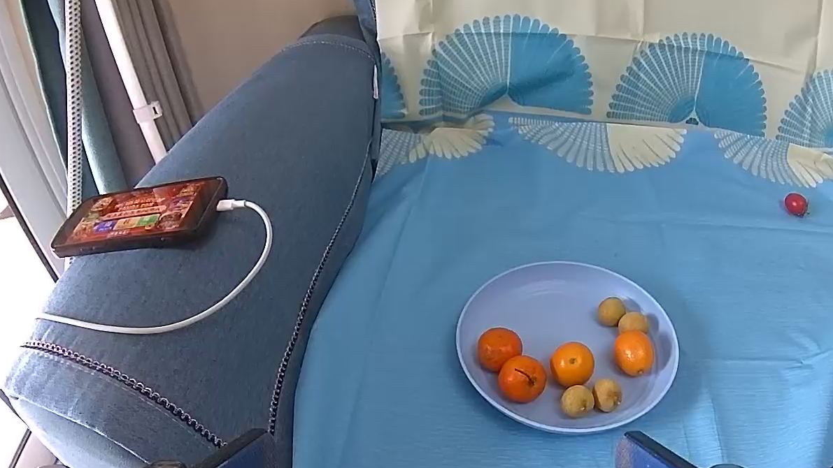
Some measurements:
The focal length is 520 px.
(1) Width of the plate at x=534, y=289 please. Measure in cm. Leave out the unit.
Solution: 19.6
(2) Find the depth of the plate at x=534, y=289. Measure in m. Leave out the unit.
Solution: 0.503
